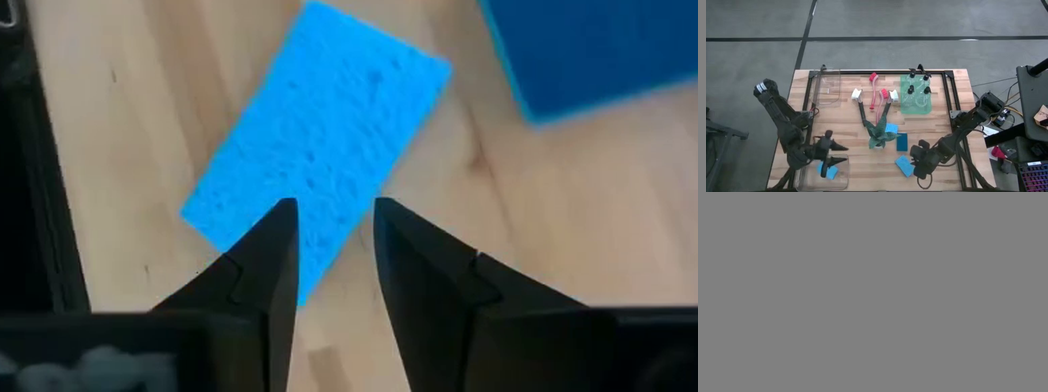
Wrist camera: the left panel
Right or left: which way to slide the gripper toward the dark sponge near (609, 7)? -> right
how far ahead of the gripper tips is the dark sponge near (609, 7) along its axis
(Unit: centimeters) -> 5.5
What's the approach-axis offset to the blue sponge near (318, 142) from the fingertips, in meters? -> 0.065
